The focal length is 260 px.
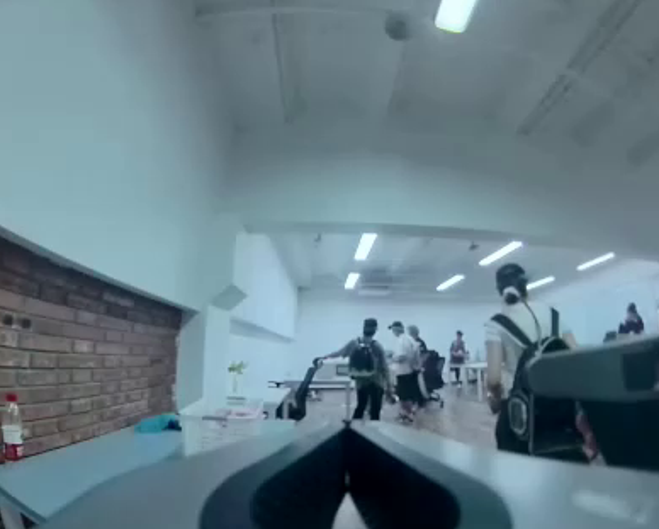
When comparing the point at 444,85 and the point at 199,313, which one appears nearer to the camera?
the point at 199,313

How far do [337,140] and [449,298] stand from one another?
4.683 metres

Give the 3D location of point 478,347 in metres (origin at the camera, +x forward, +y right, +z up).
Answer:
(5.095, 3.388, -1.845)

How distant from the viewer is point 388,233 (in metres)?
2.124

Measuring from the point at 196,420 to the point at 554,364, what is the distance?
0.890 metres

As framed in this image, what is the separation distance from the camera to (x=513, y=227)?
2018mm

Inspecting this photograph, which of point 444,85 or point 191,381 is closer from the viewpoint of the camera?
point 191,381

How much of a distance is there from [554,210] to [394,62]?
6.865ft

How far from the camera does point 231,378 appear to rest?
220.9 centimetres

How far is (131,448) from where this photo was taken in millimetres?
713

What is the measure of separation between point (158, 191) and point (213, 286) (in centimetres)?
72.6

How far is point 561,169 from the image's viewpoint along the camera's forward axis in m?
2.303

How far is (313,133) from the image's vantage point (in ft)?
7.398

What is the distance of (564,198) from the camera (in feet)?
7.129

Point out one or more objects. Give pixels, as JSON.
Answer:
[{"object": "table", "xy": [85, 461]}]

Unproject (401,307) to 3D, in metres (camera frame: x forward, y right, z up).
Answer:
(5.551, 1.624, -0.940)

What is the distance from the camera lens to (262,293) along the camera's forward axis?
132.85 inches
